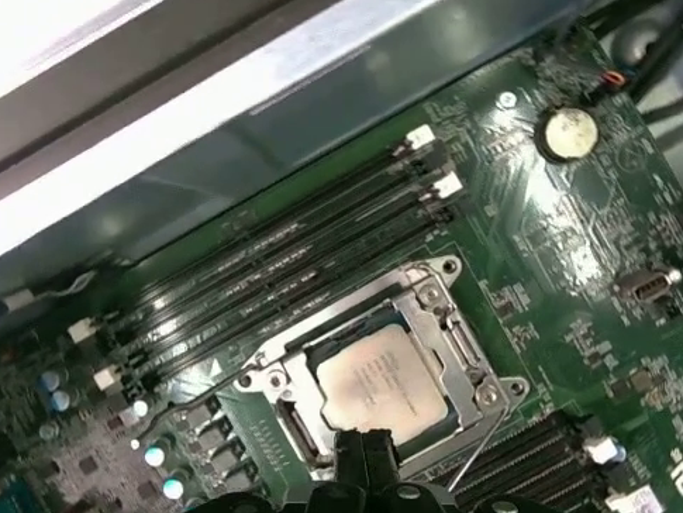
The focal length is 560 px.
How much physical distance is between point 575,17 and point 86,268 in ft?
0.69

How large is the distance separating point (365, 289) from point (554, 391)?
0.283 ft

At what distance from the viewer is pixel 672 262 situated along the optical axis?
0.738 ft

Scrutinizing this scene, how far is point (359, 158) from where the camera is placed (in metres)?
0.22

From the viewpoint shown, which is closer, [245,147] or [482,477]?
[245,147]

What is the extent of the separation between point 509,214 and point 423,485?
133 millimetres

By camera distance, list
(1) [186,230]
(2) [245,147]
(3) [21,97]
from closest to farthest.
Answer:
(3) [21,97], (2) [245,147], (1) [186,230]

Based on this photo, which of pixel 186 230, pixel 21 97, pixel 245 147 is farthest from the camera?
pixel 186 230

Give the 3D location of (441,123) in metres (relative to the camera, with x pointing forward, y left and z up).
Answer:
(0.222, -0.040, 0.053)

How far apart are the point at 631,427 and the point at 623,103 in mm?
130

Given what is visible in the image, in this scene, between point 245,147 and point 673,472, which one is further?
point 673,472

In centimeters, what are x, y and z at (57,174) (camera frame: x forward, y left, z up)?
(7.4, 3.9, 1.1)

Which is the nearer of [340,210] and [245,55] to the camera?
[245,55]

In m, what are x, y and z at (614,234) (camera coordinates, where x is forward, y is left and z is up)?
(0.224, -0.109, 0.009)

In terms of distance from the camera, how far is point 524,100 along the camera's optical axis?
8.73 inches

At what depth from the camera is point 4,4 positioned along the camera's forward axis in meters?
0.24

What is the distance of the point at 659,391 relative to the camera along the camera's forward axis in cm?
22.7

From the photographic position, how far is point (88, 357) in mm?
212

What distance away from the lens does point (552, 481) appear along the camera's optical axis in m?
0.22

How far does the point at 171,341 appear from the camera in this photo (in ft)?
0.74

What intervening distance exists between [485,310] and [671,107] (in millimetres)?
118

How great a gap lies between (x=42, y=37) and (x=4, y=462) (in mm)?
182

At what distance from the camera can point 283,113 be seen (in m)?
0.13
